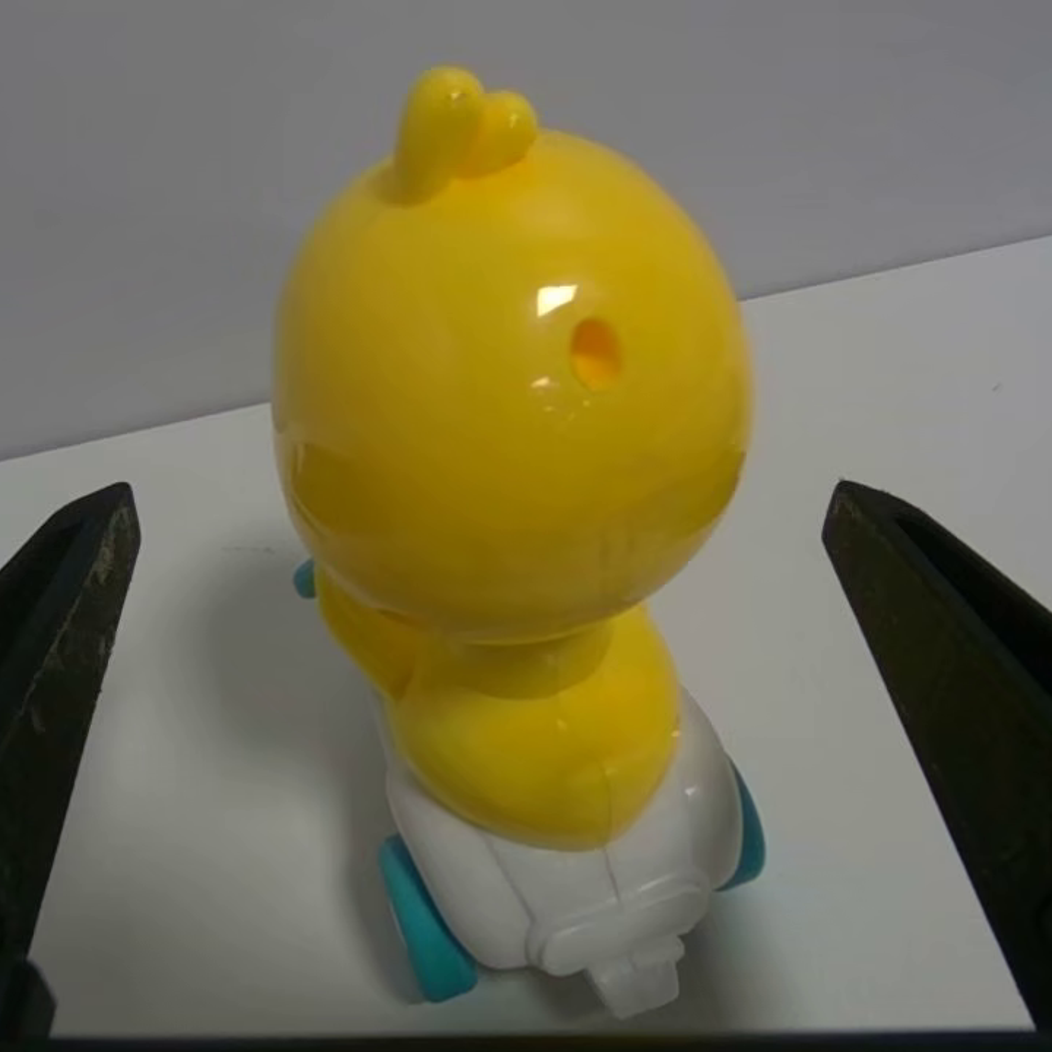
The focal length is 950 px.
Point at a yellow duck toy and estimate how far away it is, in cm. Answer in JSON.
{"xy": [515, 377], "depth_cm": 8.2}
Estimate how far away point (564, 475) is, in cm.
8.4
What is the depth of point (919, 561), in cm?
10.0
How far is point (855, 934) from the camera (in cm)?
15.3
